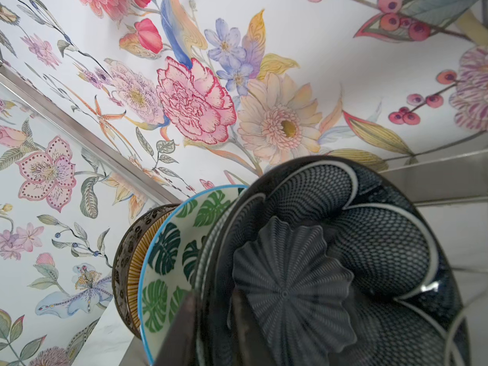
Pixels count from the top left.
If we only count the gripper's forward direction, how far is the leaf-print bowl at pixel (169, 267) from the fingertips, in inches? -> Approximately 2.1 inches.
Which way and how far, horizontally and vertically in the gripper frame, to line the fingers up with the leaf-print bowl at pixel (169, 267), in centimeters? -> 2.7 centimeters to the left and 4.0 centimeters down.
